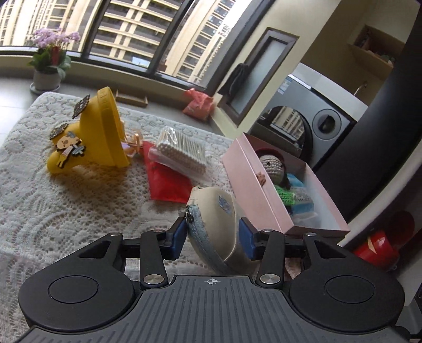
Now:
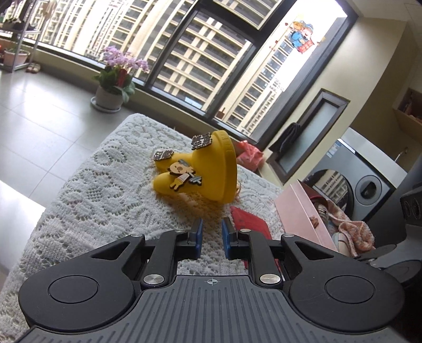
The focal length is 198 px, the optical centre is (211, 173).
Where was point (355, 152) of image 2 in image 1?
[311, 88]
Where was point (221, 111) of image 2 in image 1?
[162, 63]
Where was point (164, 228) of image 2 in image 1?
[55, 212]
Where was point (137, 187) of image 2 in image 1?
[32, 174]
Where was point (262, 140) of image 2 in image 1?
[211, 85]
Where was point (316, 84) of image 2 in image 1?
[262, 24]
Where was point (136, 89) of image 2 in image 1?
[73, 62]
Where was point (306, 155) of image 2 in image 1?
[256, 94]
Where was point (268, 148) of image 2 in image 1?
[217, 92]
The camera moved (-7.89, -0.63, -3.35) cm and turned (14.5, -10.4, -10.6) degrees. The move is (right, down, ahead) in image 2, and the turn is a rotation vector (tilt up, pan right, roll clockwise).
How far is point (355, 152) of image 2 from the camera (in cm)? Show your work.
Match in image 1: (311, 88)
Lens distortion: too large to triangulate
Estimated depth ≈ 106.7 cm
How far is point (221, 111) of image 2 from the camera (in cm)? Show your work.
Match in image 1: (162, 63)
Lens distortion: too large to triangulate
Estimated depth ≈ 194.8 cm
